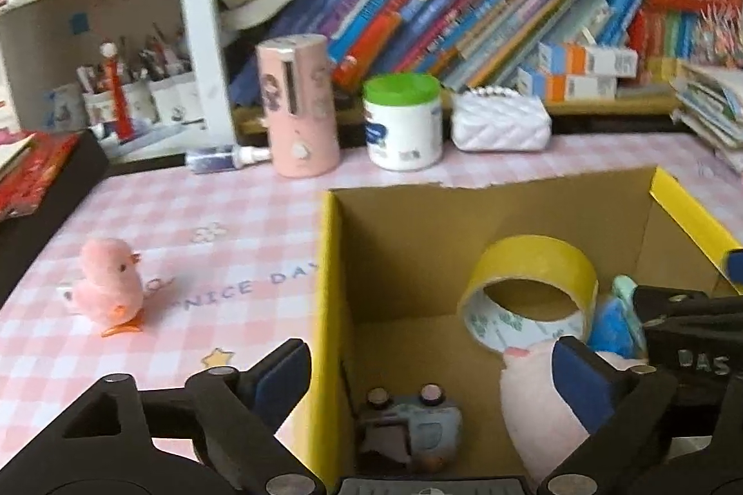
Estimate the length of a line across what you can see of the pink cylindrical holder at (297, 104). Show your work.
Physical span ≈ 8.5 cm
Edges: (263, 111), (334, 102)
Span in pixels = √((334 - 263)² + (111 - 102)²) = 72 px
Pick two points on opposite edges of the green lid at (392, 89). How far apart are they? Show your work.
Physical span ≈ 9.0 cm
Edges: (363, 89), (440, 89)
Span in pixels = 440 - 363 = 77 px
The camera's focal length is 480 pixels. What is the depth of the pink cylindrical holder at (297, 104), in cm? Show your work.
Distance = focal length · physical span / span in pixels = 480 · 8.5 / 72 = 56.7 cm
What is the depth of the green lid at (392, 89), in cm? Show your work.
Distance = focal length · physical span / span in pixels = 480 · 9.0 / 77 = 56.1 cm
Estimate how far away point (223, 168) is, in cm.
58.8
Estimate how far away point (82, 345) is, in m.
0.330
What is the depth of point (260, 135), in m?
0.639
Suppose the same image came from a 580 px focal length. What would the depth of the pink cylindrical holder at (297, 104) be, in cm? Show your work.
Distance = focal length · physical span / span in pixels = 580 · 8.5 / 72 = 68.5 cm
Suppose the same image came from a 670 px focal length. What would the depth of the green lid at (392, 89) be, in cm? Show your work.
Distance = focal length · physical span / span in pixels = 670 · 9.0 / 77 = 78.3 cm
